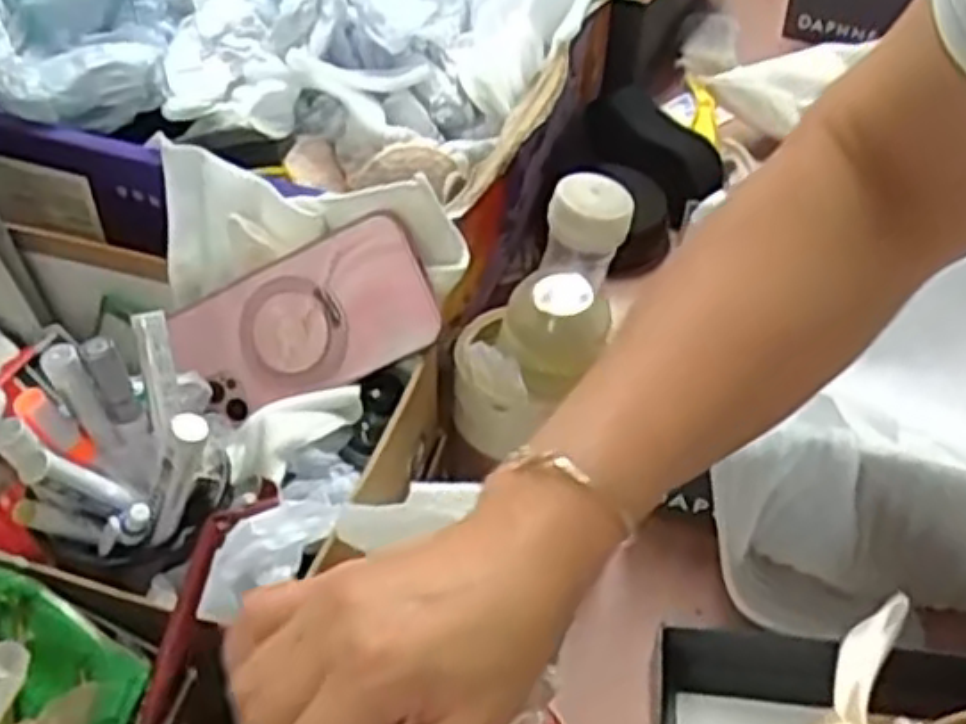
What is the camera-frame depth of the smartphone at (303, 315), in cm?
54.5
